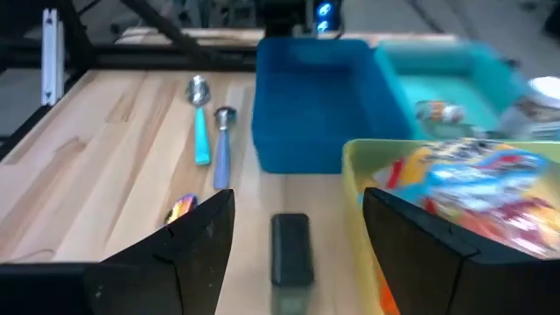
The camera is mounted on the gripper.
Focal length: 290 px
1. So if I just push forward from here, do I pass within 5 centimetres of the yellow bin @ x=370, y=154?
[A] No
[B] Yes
A
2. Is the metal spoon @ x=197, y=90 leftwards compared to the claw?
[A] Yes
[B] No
A
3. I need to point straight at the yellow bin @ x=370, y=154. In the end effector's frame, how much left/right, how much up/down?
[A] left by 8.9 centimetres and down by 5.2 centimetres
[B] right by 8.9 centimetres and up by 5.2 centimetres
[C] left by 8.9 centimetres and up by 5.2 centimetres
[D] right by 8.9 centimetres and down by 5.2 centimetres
D
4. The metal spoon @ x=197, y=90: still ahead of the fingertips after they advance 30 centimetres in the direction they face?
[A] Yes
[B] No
A
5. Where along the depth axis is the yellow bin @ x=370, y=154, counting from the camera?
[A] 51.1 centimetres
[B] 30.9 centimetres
B
